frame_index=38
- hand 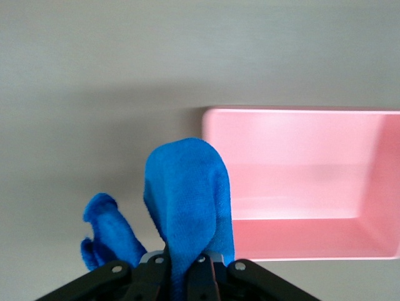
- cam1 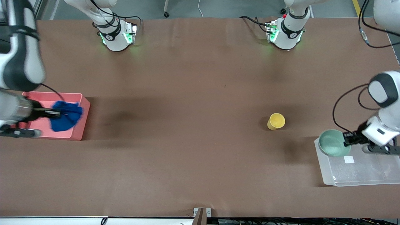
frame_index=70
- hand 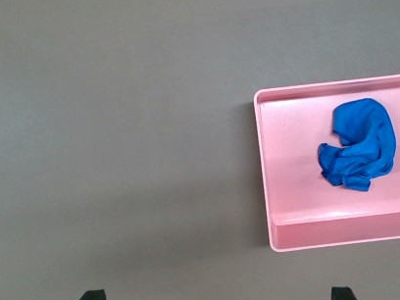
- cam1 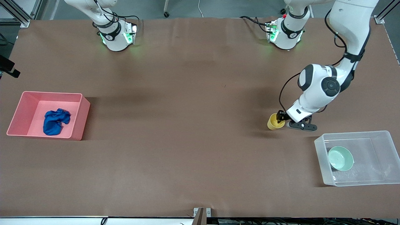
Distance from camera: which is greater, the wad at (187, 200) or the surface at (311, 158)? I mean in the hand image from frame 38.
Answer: the surface at (311, 158)
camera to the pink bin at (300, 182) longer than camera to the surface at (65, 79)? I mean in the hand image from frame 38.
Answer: yep
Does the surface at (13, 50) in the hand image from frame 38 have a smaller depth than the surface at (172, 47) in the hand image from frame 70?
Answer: yep
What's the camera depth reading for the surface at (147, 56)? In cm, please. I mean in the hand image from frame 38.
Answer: 36.2cm
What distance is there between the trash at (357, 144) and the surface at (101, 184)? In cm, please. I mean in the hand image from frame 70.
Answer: 43.4cm
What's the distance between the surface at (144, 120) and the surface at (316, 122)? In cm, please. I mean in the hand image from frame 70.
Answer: 29.0cm
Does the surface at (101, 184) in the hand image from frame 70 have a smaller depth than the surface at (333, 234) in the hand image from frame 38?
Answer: nope
